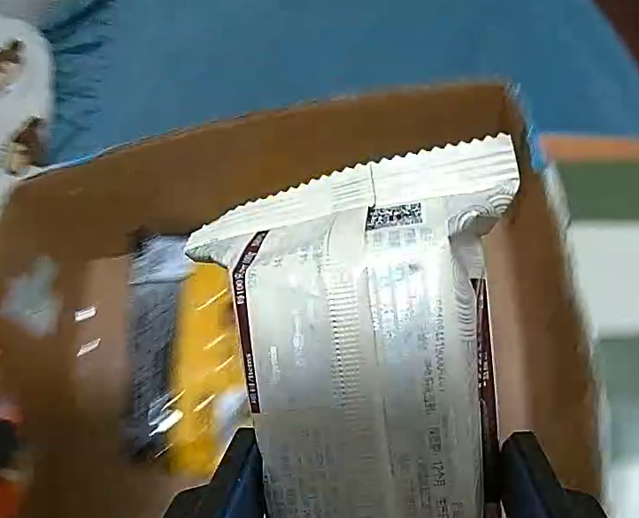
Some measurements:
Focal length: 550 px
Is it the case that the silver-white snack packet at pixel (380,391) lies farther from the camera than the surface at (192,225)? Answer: no
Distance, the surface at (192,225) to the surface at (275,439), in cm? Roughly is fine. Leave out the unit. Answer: 29
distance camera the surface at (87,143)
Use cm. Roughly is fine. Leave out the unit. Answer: 113
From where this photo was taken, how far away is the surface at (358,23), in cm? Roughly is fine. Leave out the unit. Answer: 95
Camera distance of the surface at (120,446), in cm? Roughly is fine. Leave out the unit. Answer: 35
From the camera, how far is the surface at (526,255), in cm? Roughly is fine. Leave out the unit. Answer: 26
